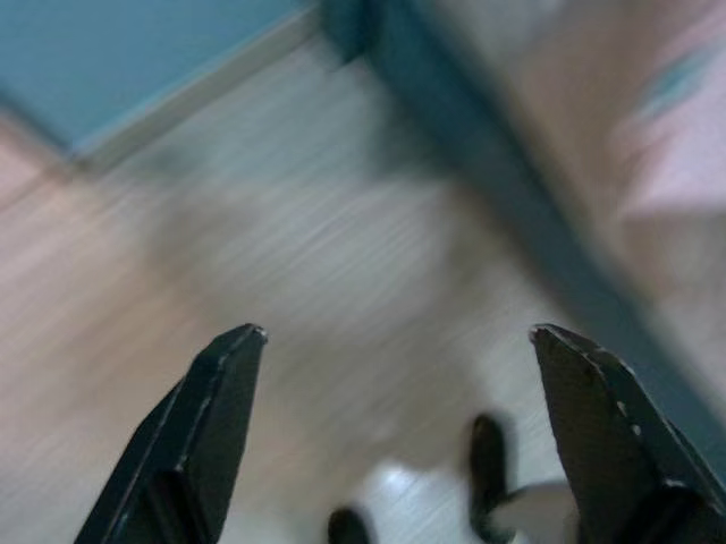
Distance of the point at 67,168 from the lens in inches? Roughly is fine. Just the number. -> 27
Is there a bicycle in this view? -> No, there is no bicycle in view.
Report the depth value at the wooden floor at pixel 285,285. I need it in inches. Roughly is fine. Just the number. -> 29
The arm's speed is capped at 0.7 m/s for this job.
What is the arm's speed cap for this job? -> 0.7 m/s
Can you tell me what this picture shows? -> A blurred view down at a pale brown floor, with two dark gripper fingers, the tips of dark shoes at the bottom, and blue surfaces near the top and right.
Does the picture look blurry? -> Yes, quite blurry.
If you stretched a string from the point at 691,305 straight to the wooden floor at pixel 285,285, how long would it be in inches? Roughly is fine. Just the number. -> 21
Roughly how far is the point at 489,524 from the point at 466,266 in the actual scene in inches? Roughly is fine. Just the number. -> 16
